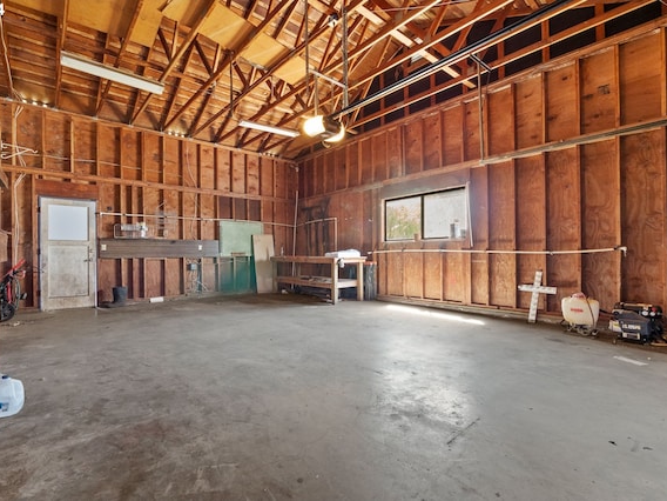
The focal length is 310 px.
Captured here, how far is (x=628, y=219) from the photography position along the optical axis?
455 cm

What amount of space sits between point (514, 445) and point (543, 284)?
4217 mm

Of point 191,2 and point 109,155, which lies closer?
point 191,2

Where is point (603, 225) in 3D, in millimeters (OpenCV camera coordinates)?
(3980, -370, 4750)

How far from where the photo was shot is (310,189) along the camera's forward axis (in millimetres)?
9838

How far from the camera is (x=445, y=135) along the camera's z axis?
257 inches

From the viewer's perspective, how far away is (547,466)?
166cm

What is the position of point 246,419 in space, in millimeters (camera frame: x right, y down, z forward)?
(-595, 1140, 2111)

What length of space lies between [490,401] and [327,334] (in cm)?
233

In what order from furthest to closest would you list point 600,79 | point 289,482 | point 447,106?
point 447,106 → point 600,79 → point 289,482

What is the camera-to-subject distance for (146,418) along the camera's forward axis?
2.12 m

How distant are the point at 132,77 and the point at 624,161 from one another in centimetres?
758

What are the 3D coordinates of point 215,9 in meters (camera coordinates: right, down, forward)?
(-1.73, -3.50, 4.55)

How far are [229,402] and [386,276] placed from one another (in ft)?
18.5

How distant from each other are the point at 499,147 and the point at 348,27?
3.48 m

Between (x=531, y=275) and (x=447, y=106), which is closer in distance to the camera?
(x=531, y=275)

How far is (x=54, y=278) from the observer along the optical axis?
6366 mm

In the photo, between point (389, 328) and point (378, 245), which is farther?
point (378, 245)

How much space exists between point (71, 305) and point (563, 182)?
960 centimetres

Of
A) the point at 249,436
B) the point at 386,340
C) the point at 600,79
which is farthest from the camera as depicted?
the point at 600,79

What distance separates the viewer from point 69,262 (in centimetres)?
655

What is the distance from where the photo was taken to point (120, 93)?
22.3 feet

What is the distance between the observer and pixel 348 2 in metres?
4.74
